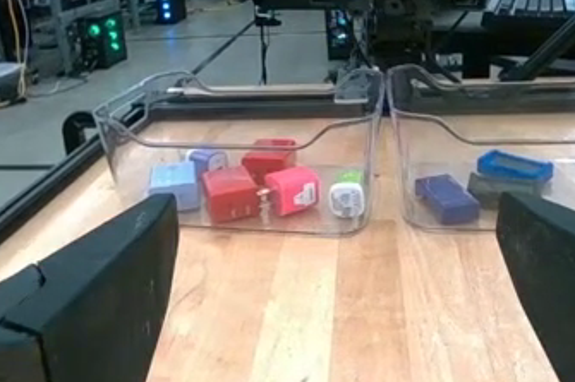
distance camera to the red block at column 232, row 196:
19.2 in
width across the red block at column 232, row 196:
1.8 in
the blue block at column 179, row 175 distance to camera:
19.0 in
